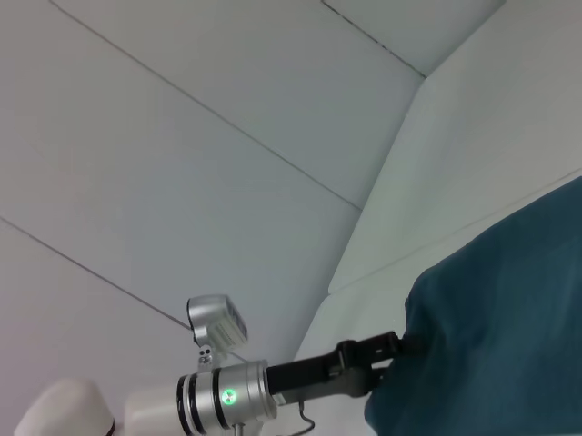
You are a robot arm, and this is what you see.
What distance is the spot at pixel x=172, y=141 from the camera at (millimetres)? Roughly 1058 millimetres from the viewpoint.
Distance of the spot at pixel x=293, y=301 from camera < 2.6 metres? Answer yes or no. yes
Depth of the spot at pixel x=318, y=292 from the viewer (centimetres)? Approximately 110.9 centimetres.
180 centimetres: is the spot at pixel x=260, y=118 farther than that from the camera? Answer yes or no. no
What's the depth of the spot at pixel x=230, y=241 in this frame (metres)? It's roughly 1.062 metres from the lens.
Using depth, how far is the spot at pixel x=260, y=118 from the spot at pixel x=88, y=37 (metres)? I get 0.354 metres.
